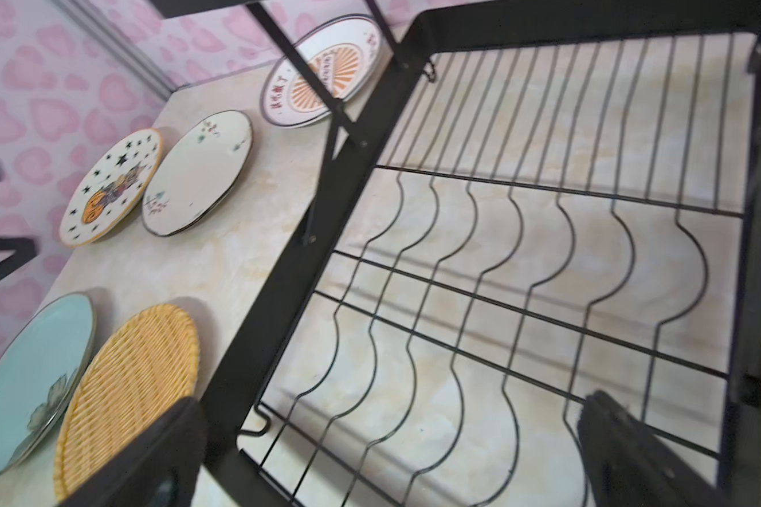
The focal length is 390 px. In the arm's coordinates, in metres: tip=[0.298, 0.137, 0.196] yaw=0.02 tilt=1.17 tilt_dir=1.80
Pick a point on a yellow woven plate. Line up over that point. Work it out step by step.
Yellow woven plate: at (140, 373)
Where the gripper would land: (523, 469)
Gap right in the image: about -0.370 m
Gap up in the image: about 0.093 m
Image right, in the arm's axes = (cos(yaw), sin(yaw)) = (cos(0.02), sin(0.02)) = (1.000, 0.020)
Image up, in the arm's axes = (-sin(yaw), cos(yaw)) = (-0.020, 1.000)
Move = gap right * image right + gap up * image up = -0.370 * (1.000, 0.020) + 0.093 * (-0.020, 1.000) = (-0.372, 0.086) m
Target = tip + move = (0.298, 0.137) + (-0.372, 0.086) = (-0.074, 0.223) m
Length of the move = sqrt((-0.372)^2 + 0.086^2) = 0.382 m
Already lined up (within 0.02 m)? 0.382 >= 0.02, so no
